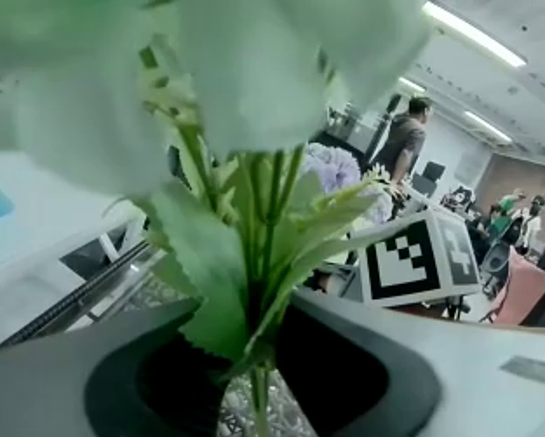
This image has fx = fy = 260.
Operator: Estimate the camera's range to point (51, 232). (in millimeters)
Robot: Estimated at 410 mm.
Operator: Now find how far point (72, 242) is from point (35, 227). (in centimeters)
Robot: About 7.8 cm, straight-line.
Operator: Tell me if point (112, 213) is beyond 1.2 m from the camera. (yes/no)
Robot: No.
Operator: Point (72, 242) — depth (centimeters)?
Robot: 43.2 cm from the camera.
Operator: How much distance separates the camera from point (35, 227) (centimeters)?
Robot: I'd estimate 39.1 cm.
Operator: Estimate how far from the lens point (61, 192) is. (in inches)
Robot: Around 20.4 in.
